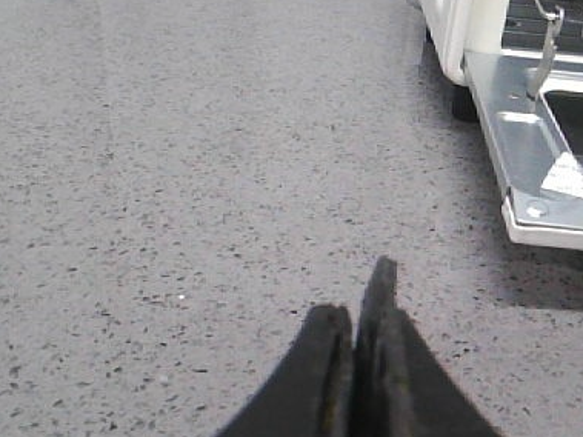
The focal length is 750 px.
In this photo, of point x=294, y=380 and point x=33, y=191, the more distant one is point x=33, y=191.
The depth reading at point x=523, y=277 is 26.7 cm.
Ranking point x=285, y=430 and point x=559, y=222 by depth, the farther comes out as point x=559, y=222.
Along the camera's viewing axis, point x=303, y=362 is 9.9 cm out.
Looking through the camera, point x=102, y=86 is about 40.7 cm away.
